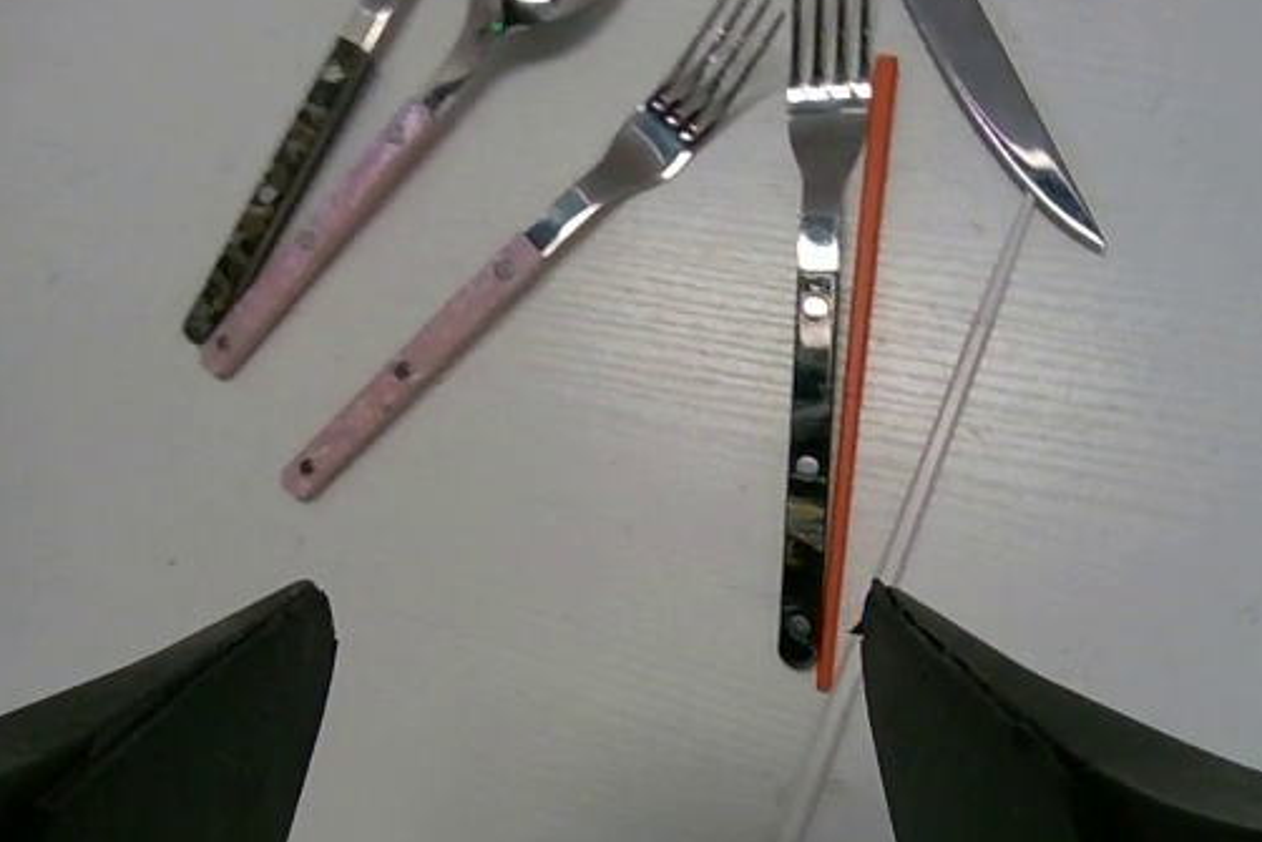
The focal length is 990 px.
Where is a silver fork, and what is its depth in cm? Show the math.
Position in the image: (677, 119)
Edge pixels: (361, 454), (770, 3)
Size in pixels = √((770 − 361)² + (454 − 3)²) = 609 px
Real size ≈ 19.2 cm
Distance from the camera = focal length × real size / size in pixels = 990 × 19.2 / 609 = 31.2 cm
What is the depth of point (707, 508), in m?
0.299
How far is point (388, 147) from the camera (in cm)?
32.2
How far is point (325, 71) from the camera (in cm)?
32.7
